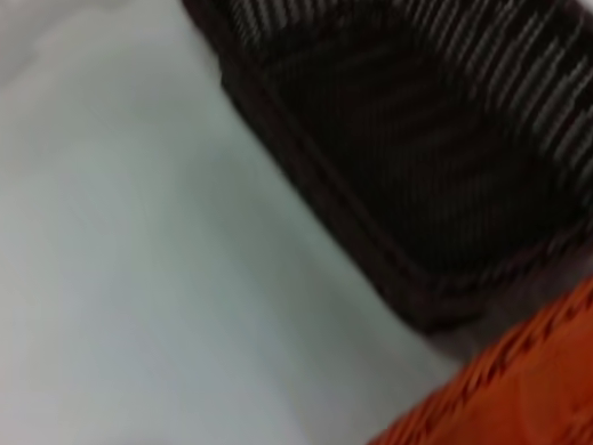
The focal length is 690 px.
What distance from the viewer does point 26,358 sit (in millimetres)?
396

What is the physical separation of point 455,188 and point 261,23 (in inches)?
7.33

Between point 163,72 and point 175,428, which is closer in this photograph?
point 175,428

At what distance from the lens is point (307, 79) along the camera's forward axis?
50.0 centimetres

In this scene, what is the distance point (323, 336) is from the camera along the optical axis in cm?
40.3

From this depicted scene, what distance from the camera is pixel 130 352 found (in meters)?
0.40

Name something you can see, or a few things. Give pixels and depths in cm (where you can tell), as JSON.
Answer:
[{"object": "table", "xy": [82, 273], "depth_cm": 42.6}, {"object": "orange basket", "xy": [529, 423]}, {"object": "brown basket", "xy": [425, 147], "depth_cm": 46.4}]

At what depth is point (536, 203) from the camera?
439 millimetres

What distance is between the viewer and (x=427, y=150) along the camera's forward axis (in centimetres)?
46.3

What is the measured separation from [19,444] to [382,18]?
38.2 cm

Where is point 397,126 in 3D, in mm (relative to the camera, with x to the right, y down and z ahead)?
(69, -66, 474)

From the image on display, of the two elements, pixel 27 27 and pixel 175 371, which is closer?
pixel 175 371

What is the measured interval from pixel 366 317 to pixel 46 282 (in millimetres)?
196

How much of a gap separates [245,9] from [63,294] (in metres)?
0.23

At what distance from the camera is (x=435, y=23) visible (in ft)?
1.65

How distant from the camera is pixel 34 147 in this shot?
482 millimetres

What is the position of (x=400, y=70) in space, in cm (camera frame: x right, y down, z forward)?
(7.5, -11.0, 50.3)
